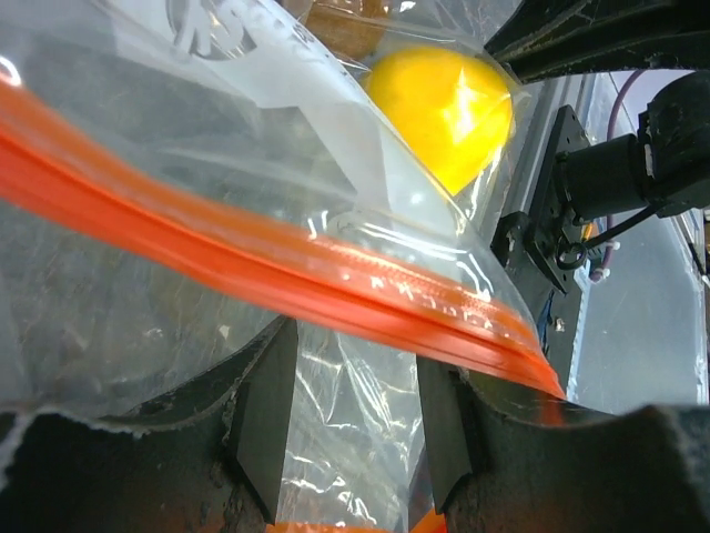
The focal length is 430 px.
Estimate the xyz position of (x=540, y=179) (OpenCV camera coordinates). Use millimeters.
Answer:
(154, -74, 370)

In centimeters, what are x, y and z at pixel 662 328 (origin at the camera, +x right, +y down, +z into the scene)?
(39.5, 8.2, 56.2)

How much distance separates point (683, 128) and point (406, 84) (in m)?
0.233

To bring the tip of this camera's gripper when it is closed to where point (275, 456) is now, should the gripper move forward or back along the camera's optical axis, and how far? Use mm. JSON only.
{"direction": "back", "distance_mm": 40}

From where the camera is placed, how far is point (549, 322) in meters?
0.333

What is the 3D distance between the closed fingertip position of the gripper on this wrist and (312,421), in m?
0.057

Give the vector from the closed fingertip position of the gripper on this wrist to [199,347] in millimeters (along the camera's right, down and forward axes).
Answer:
(-55, 9, 3)

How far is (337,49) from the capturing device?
22.6 centimetres

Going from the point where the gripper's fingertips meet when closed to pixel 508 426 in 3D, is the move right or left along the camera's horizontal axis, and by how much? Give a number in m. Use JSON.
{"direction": "right", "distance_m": 0.022}

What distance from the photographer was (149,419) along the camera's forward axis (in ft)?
0.219

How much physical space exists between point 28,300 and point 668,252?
2.554 feet

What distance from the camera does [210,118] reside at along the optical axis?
0.539ft

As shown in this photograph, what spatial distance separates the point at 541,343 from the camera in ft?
1.060

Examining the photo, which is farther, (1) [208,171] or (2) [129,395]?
(1) [208,171]

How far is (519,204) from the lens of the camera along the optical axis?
13.75 inches

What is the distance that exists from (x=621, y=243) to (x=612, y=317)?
0.355 feet

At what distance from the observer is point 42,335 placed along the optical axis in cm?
12.2

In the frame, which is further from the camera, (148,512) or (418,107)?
(418,107)

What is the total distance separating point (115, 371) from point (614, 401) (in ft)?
1.401

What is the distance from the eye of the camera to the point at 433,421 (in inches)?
4.38

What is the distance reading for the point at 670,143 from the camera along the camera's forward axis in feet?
0.988

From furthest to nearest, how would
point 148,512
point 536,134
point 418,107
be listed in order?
point 536,134, point 418,107, point 148,512

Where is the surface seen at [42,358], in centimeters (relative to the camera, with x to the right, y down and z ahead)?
(-9.1, 2.6, 12.1)

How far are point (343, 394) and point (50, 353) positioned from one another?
4.39 inches

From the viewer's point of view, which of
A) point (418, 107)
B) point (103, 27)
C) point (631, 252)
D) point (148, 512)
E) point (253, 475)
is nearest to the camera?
point (148, 512)

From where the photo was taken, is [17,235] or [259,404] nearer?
[259,404]
